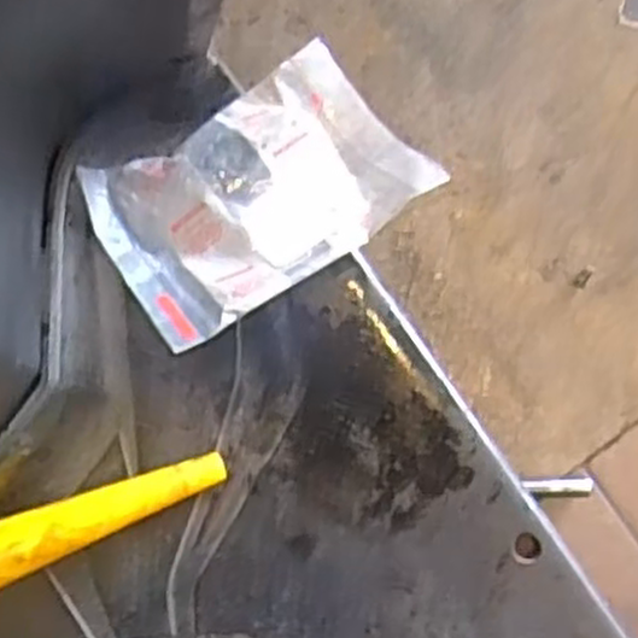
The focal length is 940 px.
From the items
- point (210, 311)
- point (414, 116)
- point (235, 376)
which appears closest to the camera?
point (210, 311)

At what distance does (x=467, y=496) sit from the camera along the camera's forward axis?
1.378 feet

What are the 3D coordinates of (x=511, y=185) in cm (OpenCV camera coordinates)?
(14.7, -10.2, 71.8)

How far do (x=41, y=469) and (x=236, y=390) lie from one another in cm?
9.3

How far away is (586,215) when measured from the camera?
0.72m

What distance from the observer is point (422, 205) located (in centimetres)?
71.5

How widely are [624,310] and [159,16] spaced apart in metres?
0.45

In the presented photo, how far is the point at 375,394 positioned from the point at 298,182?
0.336 ft

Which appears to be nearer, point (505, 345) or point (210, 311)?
point (210, 311)

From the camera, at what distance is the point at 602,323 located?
0.72 meters

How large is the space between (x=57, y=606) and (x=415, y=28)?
48.8 centimetres

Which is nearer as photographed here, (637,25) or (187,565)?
(187,565)

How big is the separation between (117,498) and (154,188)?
0.446 feet

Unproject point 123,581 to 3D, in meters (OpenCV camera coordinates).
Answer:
(-0.089, 0.120, 0.428)

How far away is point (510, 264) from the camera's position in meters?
0.72

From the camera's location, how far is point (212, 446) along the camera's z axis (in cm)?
43.1

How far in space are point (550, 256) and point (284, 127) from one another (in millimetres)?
359

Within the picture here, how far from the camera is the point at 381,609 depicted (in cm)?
41.8

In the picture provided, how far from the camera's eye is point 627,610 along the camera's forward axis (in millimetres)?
734

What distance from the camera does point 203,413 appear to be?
0.43 metres

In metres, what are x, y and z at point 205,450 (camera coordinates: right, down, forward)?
(-0.052, 0.061, 0.432)

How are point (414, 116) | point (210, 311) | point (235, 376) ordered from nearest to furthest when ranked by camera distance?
point (210, 311) → point (235, 376) → point (414, 116)

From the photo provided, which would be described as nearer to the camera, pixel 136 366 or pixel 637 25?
pixel 136 366
